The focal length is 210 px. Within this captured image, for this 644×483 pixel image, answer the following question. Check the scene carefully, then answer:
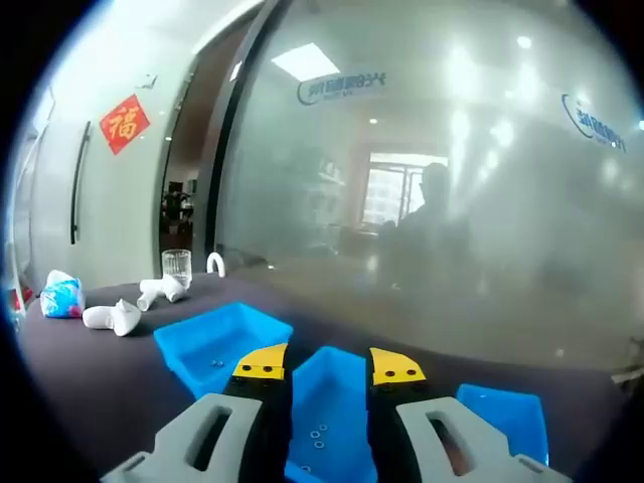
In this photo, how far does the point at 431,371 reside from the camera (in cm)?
26.6

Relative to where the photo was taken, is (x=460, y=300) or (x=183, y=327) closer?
(x=183, y=327)

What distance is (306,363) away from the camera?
0.681 feet

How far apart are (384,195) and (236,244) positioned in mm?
467

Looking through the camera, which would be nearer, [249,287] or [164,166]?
[249,287]

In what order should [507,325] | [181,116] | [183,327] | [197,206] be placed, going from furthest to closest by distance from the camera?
[181,116], [197,206], [507,325], [183,327]

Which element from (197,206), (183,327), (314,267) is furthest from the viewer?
(197,206)

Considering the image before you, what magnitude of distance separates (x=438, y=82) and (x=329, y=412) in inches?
21.94

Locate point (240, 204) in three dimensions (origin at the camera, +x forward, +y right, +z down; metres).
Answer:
(0.588, -0.277, -0.127)

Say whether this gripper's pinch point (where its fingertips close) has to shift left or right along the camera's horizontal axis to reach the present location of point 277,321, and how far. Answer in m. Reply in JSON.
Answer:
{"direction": "left", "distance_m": 0.091}

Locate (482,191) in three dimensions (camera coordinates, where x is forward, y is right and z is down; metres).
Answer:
(0.284, 0.249, -0.093)

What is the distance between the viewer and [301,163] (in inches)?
18.22

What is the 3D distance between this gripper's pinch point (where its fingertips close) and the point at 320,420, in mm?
138

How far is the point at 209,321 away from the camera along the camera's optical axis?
0.263 metres

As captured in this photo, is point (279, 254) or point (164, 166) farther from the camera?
point (164, 166)

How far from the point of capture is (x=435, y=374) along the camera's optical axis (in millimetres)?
257

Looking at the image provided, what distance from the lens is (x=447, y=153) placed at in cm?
30.6

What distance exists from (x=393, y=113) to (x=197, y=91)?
141.0 cm

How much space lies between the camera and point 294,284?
0.507 m

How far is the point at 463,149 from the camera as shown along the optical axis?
29.0 centimetres

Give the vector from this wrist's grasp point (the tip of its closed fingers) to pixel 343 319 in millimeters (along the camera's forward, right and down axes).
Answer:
(302, 10, 96)

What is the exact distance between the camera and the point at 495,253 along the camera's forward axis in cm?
28.2

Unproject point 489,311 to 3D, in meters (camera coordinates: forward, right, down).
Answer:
(0.291, 0.276, 0.114)

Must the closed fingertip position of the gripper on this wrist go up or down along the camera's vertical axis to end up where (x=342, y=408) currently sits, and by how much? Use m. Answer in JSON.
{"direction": "down", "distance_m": 0.130}

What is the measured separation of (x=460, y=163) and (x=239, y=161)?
59.5cm

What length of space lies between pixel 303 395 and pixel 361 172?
0.379 meters

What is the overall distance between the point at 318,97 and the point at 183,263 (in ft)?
1.704
